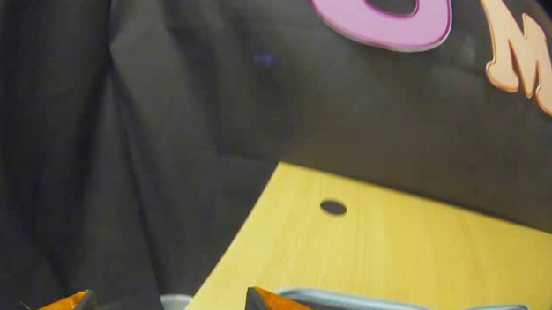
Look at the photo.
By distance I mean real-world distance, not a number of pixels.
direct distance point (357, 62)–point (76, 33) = 53.9 centimetres.
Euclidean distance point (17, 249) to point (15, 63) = 41.7 centimetres.
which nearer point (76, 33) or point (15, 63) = Point (15, 63).
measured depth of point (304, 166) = 63.8 centimetres.
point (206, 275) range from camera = 83.8 centimetres.
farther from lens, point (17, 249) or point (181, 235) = Point (181, 235).
